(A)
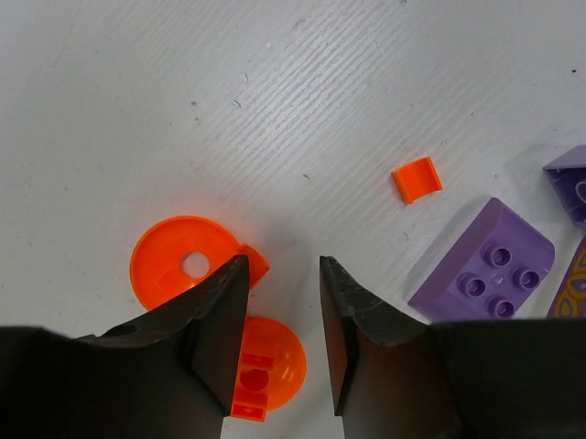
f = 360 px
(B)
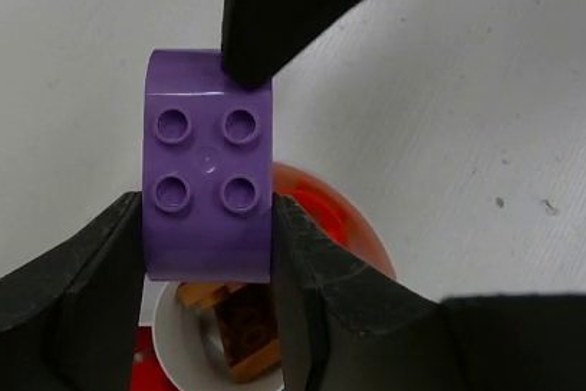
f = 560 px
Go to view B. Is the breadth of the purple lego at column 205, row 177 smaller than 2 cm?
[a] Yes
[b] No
b
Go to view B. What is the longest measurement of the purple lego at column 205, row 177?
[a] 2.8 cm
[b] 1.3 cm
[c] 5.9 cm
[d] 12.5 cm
c
